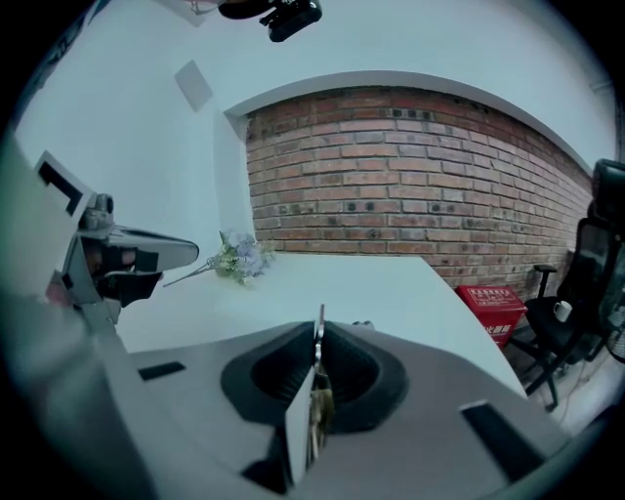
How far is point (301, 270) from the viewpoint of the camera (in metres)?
0.379

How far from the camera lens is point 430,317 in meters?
0.180

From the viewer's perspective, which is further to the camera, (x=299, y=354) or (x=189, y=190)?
(x=189, y=190)

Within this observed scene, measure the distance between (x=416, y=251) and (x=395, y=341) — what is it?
65.7 centimetres

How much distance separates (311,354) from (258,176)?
2.576 feet

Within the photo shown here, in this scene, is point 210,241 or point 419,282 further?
point 210,241

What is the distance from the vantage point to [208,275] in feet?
1.223

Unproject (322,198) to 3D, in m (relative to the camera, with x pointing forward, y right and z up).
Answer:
(0.630, 0.029, 0.224)

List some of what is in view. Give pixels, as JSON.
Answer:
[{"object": "thin blade", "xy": [319, 395]}]

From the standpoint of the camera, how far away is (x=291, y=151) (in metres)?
0.601

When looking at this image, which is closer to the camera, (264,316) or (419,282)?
(264,316)

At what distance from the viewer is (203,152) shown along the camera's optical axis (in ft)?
1.596

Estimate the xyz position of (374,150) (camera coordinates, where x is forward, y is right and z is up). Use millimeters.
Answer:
(520, 241, 408)

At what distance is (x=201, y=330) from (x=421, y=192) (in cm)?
79.6

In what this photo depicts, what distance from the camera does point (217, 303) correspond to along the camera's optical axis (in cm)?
25.4

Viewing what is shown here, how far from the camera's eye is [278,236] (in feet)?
2.413

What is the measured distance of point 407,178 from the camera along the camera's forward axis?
0.518 m

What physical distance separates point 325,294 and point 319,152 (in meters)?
0.590
